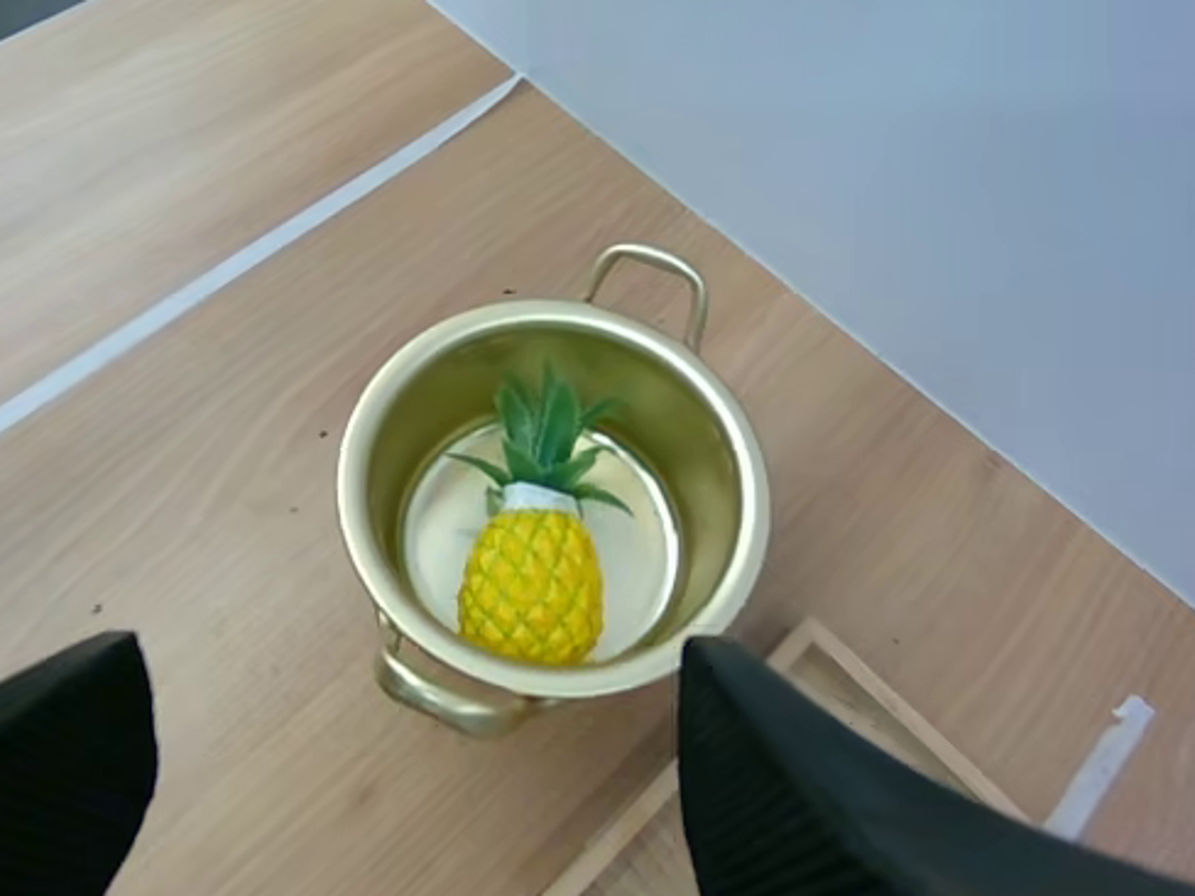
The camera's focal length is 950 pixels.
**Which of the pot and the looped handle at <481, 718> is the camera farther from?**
The pot.

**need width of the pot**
Around 16 cm.

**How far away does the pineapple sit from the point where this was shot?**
Around 35 cm.

